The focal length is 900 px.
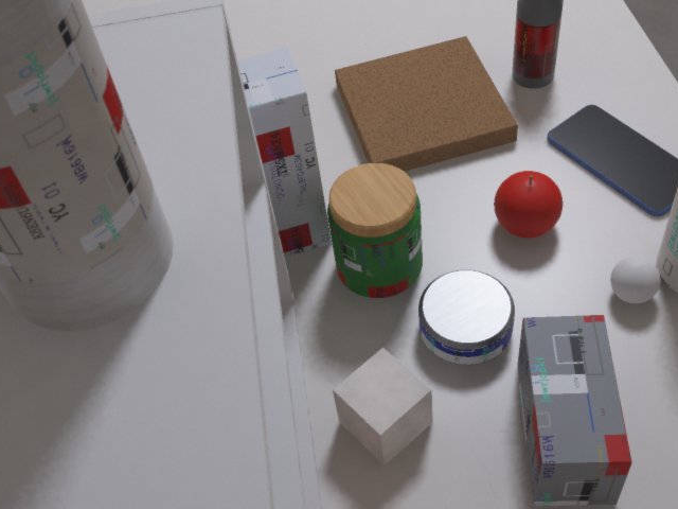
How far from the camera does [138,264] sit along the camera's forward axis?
1.389 feet

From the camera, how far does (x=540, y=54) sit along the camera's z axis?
0.97 m

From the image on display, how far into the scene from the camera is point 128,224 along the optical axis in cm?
40.5

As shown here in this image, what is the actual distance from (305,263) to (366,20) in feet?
1.23

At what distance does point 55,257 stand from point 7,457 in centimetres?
9.1

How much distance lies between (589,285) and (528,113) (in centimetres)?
23.4

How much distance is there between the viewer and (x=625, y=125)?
950mm

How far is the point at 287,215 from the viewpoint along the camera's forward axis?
850mm

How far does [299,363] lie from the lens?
0.81 m

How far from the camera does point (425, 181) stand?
940mm

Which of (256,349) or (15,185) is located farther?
(256,349)

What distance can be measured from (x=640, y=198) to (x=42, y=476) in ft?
2.21

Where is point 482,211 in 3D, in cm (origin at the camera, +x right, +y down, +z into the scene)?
(14.5, -4.3, 90.9)

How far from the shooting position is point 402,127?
0.96 m

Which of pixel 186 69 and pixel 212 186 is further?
pixel 186 69

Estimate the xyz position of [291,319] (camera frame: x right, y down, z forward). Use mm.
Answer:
(-44, 60, 835)

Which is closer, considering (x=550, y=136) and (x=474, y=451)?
(x=474, y=451)
